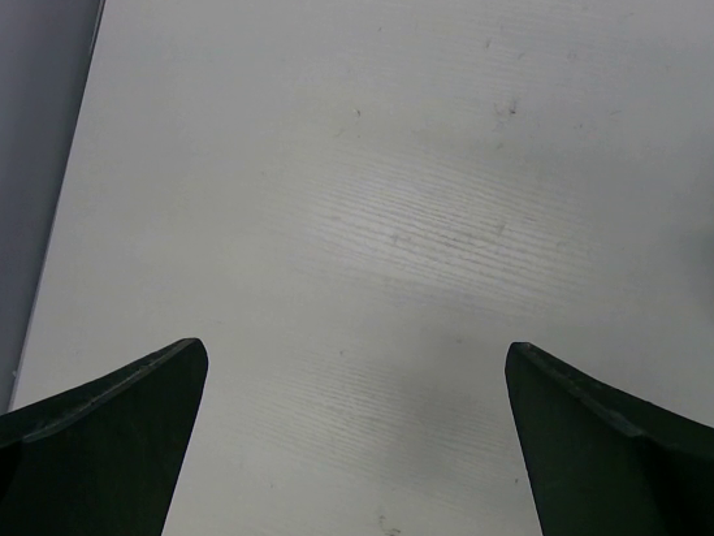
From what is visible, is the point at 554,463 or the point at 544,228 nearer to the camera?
the point at 554,463

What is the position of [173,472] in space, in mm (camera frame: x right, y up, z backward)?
(-46, -52, -127)

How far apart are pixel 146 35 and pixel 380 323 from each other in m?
0.252

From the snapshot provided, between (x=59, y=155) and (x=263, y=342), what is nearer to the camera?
(x=263, y=342)

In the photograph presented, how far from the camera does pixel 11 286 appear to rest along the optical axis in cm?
37.7

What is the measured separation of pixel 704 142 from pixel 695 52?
5.3 centimetres

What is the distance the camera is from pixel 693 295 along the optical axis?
0.946 ft

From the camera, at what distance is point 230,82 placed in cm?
34.4

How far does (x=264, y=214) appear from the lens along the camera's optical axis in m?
0.337

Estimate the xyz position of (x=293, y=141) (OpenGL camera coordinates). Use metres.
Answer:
(-0.041, 0.082, -0.335)

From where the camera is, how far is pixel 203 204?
13.57 inches

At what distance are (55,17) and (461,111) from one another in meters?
0.292

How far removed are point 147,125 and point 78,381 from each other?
18.4cm

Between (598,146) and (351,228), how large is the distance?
0.516 feet

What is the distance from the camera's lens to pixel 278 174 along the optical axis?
0.336m

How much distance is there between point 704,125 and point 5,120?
1.462 ft

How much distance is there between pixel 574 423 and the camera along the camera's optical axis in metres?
0.097

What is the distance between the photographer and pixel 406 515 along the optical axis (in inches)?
12.33

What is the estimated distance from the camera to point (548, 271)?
0.997 feet

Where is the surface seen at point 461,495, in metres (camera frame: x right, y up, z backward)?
(0.065, -0.142, -0.308)

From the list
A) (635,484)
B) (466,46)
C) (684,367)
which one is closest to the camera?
(635,484)

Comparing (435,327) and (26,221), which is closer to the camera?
(435,327)

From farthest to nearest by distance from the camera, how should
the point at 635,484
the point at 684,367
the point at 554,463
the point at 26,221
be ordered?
1. the point at 26,221
2. the point at 684,367
3. the point at 554,463
4. the point at 635,484
